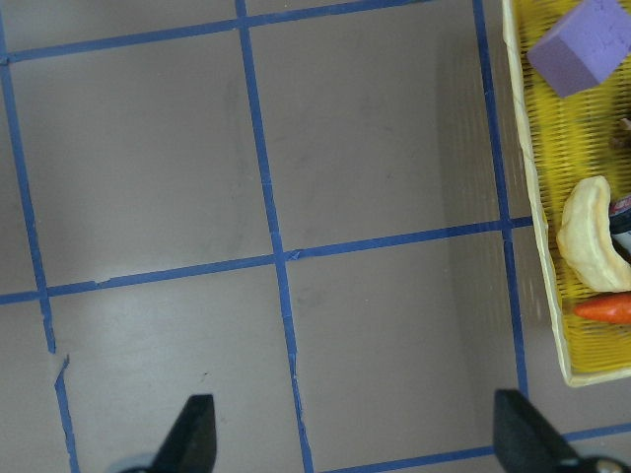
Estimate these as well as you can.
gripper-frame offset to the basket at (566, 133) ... 9.4 in to the right, 5.2 in up, 12.8 in forward
